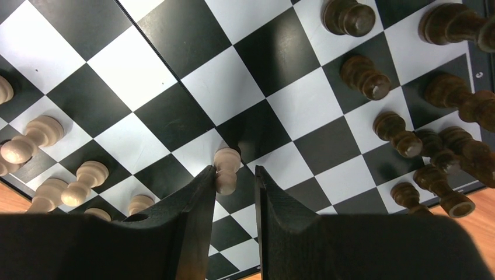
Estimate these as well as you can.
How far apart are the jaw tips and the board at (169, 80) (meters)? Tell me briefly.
Approximately 0.063 m.
